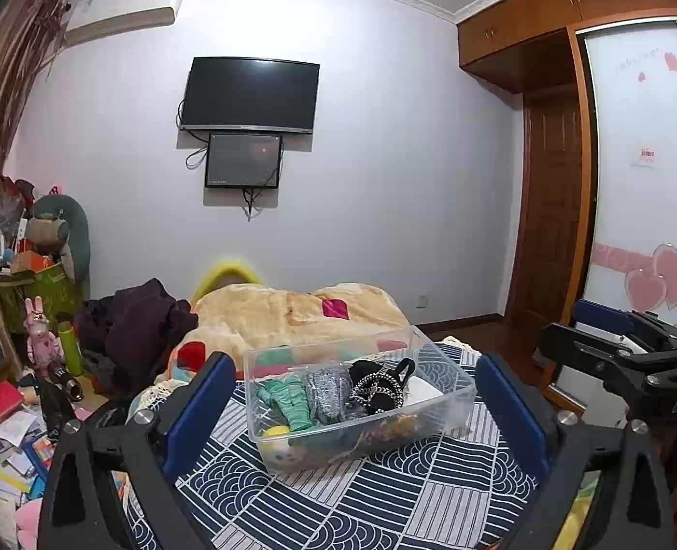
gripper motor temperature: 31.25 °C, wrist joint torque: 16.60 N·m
**Determine whether the navy patterned cloth at [356, 514] is located at a distance greater than 110mm from the camera. Answer in JSON.**
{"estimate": true}

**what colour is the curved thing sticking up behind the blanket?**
yellow

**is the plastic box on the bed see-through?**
yes, it is

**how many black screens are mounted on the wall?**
two

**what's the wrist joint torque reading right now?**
the wrist joint torque is reading 16.60 N·m.

